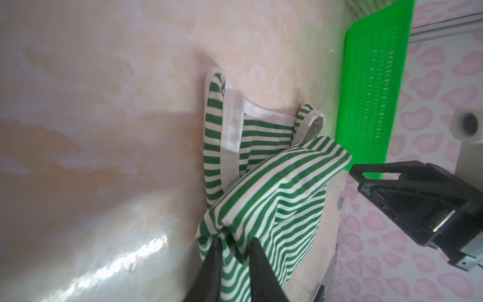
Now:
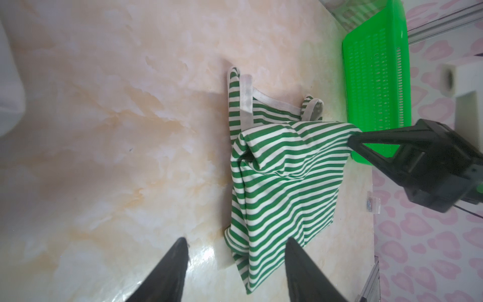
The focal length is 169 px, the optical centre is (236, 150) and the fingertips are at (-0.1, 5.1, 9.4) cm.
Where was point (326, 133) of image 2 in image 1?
[325, 172]
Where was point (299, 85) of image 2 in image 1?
[298, 87]
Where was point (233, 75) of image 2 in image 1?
[214, 88]
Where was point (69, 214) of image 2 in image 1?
out of view
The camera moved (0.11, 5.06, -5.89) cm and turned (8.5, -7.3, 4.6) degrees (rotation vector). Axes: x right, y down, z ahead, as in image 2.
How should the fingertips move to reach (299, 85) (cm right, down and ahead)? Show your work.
In image 1: (298, 87)
Lens distortion: small
Without the rotation = (298, 87) rotated by (-8.5, 7.3, -4.6) degrees = (316, 106)
Shift in y = 106 - 85 = 21 px
Pixels from centre = 106 - 150 = -44 px
Depth = (focal length * move down - pixels from centre * move ahead) / shift = (169 * 5.06 - (-44) * (-5.89)) / 21 = (855.14 - 259.16) / 21 = 595.98 / 21 = 28.4 cm
Right of the camera: about 10.7 cm
Down from the camera: about -10.2 cm
Offset = (right, down, depth) - fingertips = (10.7, -10.2, 28.4) - (-0.1, 5.1, 9.4) = (10.8, -15.3, 19.0) cm
Between the fingers? no
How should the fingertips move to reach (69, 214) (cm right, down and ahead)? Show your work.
In image 1: out of view, so can't triangulate
Estimated depth: about 10.6 cm
Right of the camera: about -10.5 cm
Down from the camera: about 3.7 cm
Offset = (right, down, depth) - fingertips = (-10.5, 3.7, 10.6) - (-0.1, 5.1, 9.4) = (-10.4, -1.4, 1.2) cm
Between the fingers? no
